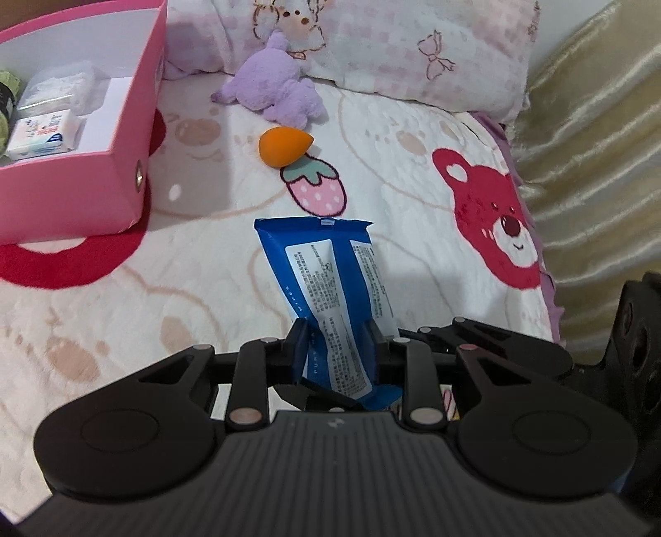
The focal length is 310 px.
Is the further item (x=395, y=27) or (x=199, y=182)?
(x=395, y=27)

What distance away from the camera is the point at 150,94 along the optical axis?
0.680 ft

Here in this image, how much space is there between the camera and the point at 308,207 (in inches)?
11.66

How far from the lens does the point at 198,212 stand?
0.825 feet

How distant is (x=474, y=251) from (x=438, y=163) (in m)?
0.13

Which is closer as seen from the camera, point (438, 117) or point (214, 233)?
point (214, 233)

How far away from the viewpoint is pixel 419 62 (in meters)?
0.36

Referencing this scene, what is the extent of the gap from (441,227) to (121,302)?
341 mm

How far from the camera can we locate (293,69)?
28.9 centimetres

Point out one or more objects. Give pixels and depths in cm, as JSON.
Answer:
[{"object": "blue wipes packet", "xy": [326, 268], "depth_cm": 16.2}, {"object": "purple plush", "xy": [273, 92], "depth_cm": 28.7}, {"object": "open pink box", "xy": [124, 178], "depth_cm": 15.9}, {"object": "patterned pillow", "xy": [392, 45], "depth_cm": 33.3}, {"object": "orange sponge", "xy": [283, 146], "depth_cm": 27.7}]

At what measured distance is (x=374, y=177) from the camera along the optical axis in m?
0.34

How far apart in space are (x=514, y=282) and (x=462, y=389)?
364 millimetres

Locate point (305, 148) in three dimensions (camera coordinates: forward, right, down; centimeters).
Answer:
(29.3, -2.9, -10.5)

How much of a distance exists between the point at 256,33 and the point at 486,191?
37.7 cm

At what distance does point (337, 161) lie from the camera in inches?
12.93

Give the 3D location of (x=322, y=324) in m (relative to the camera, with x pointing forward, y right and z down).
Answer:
(0.151, -0.006, 0.035)

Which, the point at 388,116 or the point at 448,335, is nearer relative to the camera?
the point at 448,335

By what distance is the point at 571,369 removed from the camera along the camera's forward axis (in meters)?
0.12
